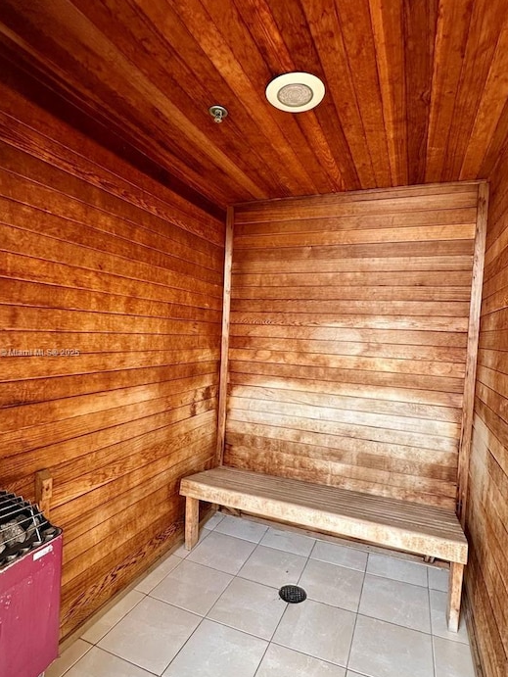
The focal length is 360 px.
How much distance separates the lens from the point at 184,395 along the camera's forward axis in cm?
260

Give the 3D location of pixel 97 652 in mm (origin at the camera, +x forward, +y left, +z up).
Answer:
(1665, 736, -1484)

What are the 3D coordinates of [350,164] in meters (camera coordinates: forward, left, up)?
(2.19, -0.58, 1.04)

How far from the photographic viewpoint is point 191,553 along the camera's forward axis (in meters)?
2.46

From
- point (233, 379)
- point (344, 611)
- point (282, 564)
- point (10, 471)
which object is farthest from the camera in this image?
point (233, 379)

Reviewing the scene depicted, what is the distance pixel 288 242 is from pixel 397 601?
8.14ft

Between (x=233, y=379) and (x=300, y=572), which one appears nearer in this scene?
(x=300, y=572)

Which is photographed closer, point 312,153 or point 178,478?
point 312,153

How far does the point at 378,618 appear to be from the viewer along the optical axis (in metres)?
1.90

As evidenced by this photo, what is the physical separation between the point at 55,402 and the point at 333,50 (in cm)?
179

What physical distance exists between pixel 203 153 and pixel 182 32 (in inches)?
33.3

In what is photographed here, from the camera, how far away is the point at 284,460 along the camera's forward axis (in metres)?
2.77

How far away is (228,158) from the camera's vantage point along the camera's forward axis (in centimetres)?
220

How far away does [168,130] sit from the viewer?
6.33ft

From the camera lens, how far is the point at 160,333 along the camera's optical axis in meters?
2.32

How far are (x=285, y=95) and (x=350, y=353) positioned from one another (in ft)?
5.38

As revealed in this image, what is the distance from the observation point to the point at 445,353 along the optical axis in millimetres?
2348

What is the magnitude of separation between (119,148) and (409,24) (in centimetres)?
142

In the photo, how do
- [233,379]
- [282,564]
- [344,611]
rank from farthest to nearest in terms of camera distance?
[233,379], [282,564], [344,611]

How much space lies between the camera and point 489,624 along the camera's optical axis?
150 cm

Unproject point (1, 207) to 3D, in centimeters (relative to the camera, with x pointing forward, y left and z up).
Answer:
(141, 94, 49)

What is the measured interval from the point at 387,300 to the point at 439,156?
90 centimetres

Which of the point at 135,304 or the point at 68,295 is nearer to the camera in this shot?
the point at 68,295
